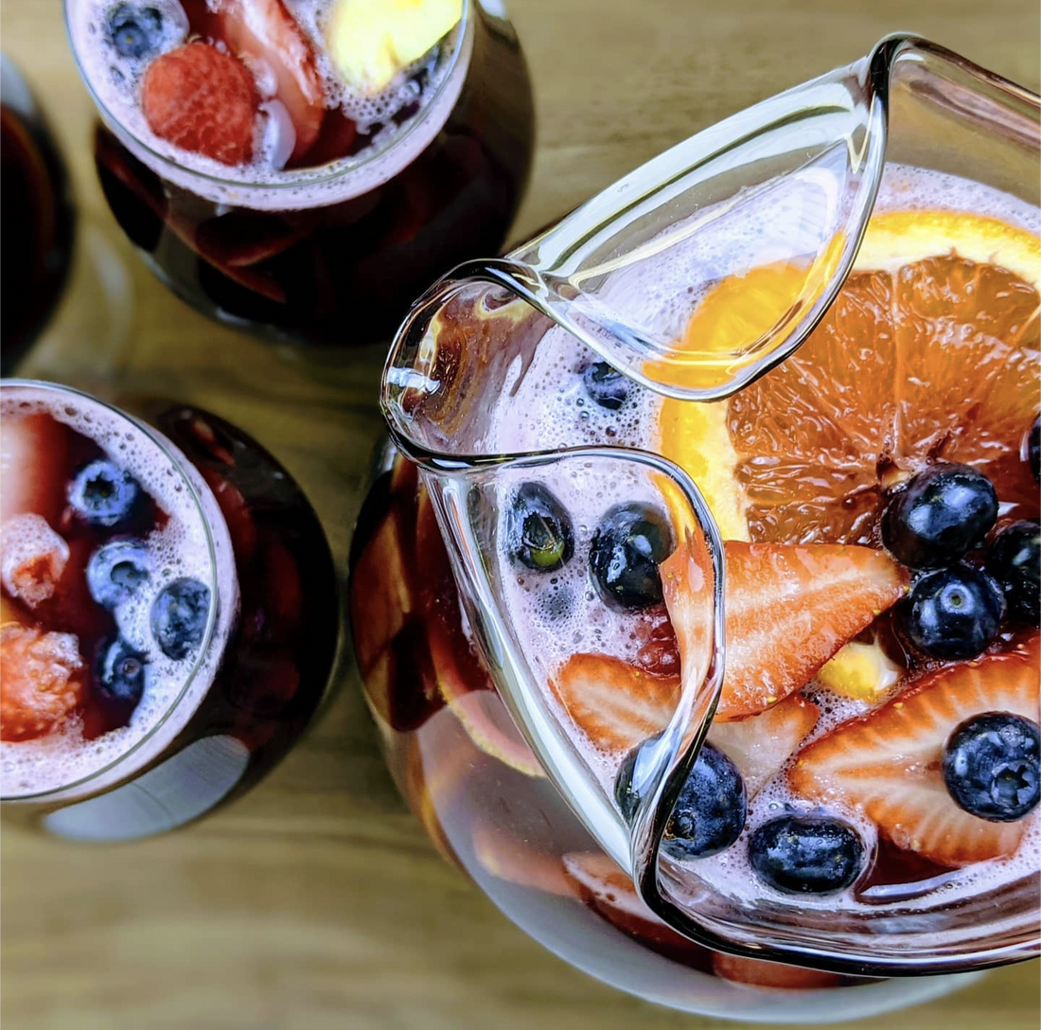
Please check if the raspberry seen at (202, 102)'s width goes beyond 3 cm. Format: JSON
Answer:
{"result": false}
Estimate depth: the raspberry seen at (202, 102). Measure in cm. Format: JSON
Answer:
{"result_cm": 28.7}
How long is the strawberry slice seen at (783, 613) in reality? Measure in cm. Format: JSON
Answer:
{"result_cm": 3.3}
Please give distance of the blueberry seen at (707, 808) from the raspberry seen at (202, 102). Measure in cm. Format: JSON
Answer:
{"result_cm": 14.0}
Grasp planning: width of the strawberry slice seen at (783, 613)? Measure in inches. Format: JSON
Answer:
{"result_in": 0.8}
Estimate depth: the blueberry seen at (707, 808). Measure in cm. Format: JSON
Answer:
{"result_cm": 24.6}
